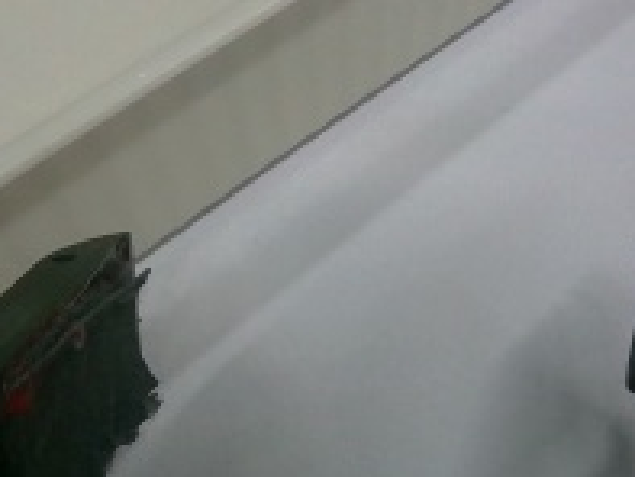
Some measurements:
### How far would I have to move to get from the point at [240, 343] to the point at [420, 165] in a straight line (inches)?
I get 2 in.

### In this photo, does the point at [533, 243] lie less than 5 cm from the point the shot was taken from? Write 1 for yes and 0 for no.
0

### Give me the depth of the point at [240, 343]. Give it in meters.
It's 0.12 m away.

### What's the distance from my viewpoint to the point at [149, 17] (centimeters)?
It's 16 cm away.

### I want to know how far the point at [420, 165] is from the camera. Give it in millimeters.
134 mm or so.

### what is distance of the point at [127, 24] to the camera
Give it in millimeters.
Approximately 158 mm.

